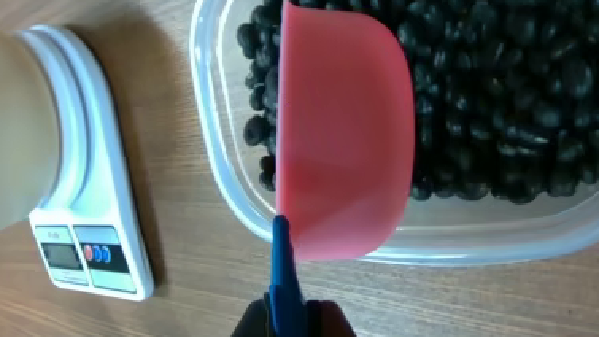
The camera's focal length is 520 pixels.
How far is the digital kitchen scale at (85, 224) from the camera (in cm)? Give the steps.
Real span ≈ 21.7 cm
Edges: (41, 26), (101, 295)
Apparent span = √((101 − 41)² + (295 − 26)²) = 276 px
Distance = focal length × real span ÷ apparent span = 520 × 21.7 ÷ 276 = 40.9 cm
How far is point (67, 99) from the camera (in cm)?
36.0
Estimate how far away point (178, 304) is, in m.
0.38
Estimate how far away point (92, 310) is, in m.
0.47
